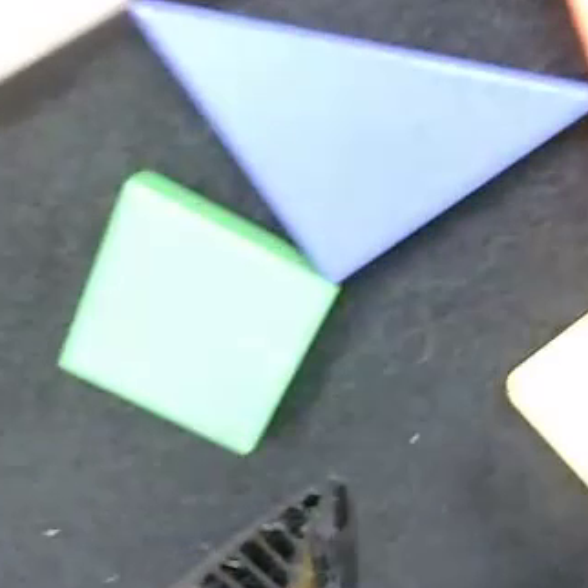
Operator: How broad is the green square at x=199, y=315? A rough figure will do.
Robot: 4 centimeters
